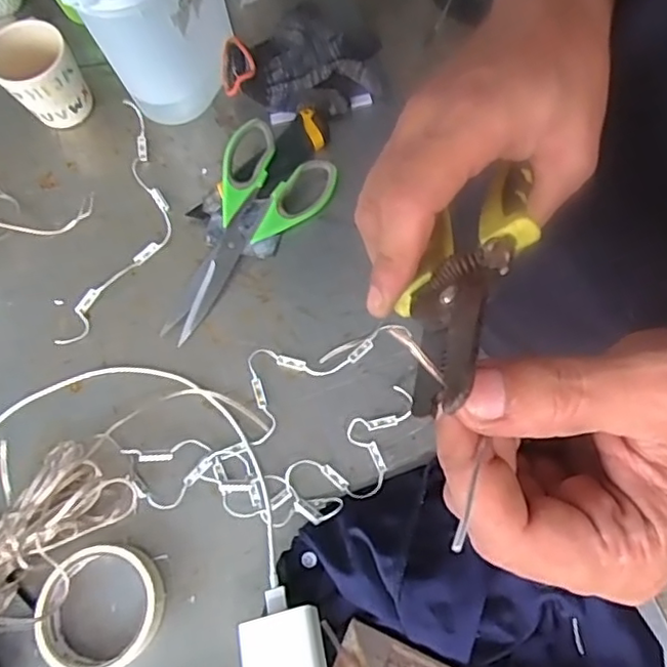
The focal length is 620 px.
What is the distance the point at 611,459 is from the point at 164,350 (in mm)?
469

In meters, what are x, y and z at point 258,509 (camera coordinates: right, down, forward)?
(-0.060, 0.145, 0.535)

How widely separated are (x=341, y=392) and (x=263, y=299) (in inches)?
4.59

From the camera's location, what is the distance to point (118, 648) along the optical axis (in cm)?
52.2

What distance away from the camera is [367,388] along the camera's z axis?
560 mm

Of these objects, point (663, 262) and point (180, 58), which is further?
point (180, 58)

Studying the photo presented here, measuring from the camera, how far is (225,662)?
0.515 m

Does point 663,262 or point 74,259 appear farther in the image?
point 74,259

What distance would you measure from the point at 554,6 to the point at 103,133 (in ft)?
1.792

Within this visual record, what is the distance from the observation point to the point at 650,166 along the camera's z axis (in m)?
0.237

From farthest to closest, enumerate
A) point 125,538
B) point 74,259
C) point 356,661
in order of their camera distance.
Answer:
point 74,259, point 125,538, point 356,661

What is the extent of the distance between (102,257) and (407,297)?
0.460m

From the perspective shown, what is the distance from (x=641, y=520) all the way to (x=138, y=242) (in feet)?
1.769

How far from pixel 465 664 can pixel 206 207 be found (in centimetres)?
45.3

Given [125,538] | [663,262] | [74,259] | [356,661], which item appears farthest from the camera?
[74,259]

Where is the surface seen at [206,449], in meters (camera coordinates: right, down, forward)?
(-0.107, 0.097, 0.551)

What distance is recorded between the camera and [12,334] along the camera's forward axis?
0.611 metres

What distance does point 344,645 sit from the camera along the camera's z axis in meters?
0.474

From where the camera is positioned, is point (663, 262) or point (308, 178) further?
point (308, 178)

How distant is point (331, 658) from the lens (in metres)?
0.473

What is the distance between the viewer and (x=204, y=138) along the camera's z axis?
2.138 ft

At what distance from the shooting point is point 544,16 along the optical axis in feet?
0.762

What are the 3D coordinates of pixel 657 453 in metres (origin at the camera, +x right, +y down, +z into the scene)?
(0.094, 0.034, 0.175)
